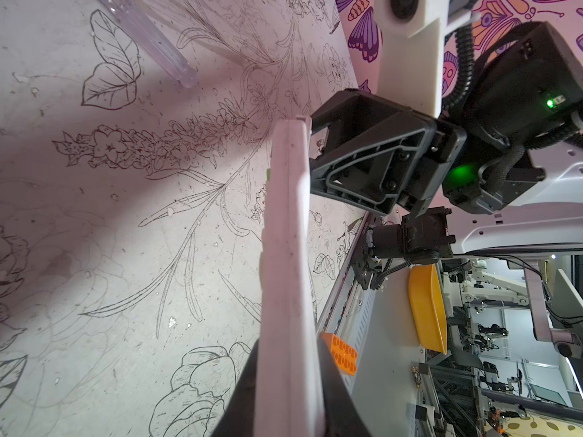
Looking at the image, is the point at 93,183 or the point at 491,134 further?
the point at 491,134

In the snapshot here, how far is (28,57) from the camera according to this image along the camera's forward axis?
13.0 centimetres

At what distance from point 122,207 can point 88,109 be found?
6.0 cm

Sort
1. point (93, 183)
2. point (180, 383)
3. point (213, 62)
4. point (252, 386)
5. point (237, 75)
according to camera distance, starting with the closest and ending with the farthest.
point (252, 386) < point (93, 183) < point (180, 383) < point (213, 62) < point (237, 75)

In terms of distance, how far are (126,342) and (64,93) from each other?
145 millimetres

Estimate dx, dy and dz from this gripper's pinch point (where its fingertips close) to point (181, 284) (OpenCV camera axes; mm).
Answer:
(-81, -3, 90)

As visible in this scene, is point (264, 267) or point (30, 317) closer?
point (264, 267)

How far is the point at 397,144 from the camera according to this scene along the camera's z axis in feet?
0.50

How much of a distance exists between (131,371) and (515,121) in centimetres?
31.0

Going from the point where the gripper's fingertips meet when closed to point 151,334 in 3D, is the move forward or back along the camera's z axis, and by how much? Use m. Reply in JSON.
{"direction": "forward", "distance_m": 0.069}

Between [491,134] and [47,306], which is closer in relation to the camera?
[47,306]

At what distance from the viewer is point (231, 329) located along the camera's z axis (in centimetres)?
21.8

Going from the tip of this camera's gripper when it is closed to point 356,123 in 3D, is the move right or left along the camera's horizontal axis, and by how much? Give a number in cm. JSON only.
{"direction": "right", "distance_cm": 5.2}

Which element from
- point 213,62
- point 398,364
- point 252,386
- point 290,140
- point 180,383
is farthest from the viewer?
point 398,364

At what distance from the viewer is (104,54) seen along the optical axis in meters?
0.16

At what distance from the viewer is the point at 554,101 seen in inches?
6.48

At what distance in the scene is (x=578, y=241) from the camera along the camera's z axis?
1.062ft

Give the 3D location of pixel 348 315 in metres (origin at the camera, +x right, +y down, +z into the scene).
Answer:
(0.092, 0.149, 0.407)

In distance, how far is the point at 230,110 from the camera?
24.7 centimetres

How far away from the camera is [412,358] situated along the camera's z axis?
0.70 m

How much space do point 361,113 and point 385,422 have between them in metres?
0.54

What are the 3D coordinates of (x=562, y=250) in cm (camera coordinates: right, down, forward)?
(43.9, 4.7, 40.4)

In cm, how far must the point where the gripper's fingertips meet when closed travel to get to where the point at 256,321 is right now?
16.0

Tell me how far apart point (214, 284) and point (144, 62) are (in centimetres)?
17.0

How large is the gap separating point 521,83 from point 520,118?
0.078 feet

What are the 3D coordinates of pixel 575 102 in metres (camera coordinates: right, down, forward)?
(0.187, -0.071, 0.163)

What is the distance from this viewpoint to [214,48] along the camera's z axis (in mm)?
240
